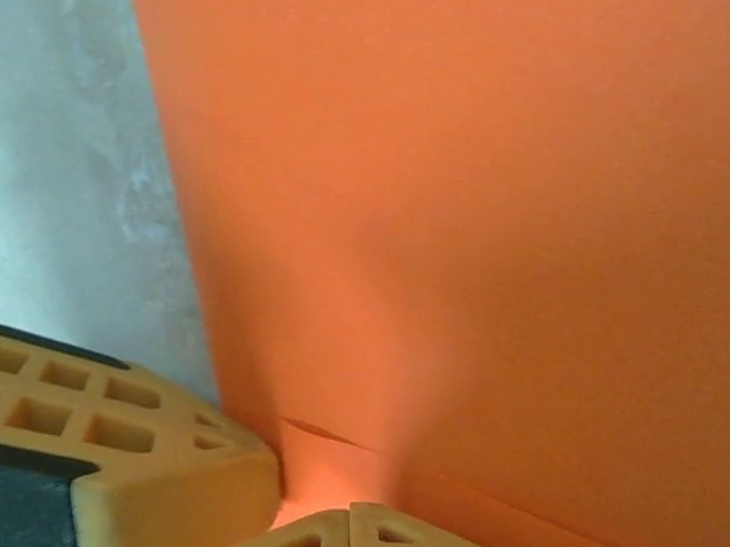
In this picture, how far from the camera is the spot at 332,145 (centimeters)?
8.7

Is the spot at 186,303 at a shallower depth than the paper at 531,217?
nope

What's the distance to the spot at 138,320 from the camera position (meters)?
0.138

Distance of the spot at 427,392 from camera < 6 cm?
nope

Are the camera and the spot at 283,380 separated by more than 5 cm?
yep

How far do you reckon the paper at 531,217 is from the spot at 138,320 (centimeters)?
9.7

